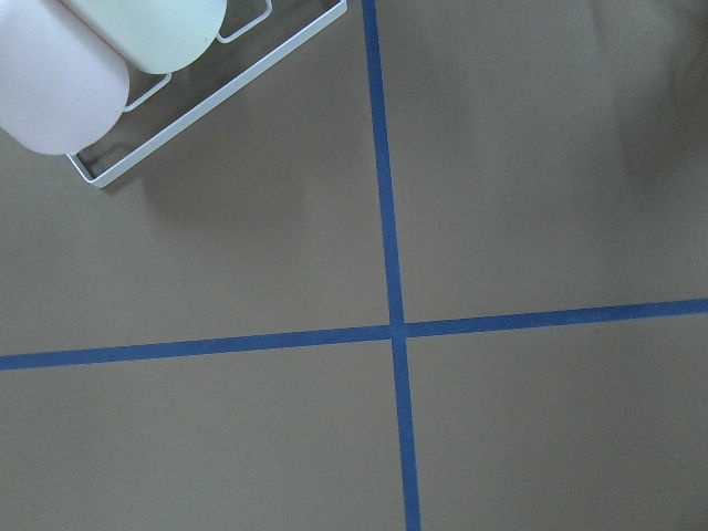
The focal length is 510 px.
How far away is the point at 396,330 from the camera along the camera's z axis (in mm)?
354

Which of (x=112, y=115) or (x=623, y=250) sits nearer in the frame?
(x=112, y=115)

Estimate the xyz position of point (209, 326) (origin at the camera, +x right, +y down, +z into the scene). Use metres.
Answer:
(-0.101, 0.041, 0.358)

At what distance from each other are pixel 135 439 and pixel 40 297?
0.400 feet

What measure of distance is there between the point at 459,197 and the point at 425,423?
157mm

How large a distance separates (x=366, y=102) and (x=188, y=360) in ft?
0.728

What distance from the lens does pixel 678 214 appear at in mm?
358

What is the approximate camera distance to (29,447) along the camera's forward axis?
35.3cm

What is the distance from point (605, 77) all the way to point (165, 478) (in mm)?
417

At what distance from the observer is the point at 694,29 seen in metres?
0.371

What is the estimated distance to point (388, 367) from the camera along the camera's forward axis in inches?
13.85

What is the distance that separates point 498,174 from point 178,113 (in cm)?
23.5

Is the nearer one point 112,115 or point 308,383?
point 112,115

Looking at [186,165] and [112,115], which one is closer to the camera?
[112,115]

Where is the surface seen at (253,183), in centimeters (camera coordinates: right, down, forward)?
(-7.2, -6.1, 36.8)

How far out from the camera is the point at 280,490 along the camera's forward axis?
13.60 inches

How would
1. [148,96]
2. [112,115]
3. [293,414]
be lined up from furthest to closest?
[148,96] > [293,414] > [112,115]

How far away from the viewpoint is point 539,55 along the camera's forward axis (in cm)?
37.2

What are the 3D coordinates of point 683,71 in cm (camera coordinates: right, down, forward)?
(23.7, -14.2, 36.8)

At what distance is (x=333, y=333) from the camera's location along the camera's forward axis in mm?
355

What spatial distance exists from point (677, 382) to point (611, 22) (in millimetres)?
259

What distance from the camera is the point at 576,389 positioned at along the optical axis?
1.137 ft

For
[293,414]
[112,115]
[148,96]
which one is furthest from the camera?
[148,96]
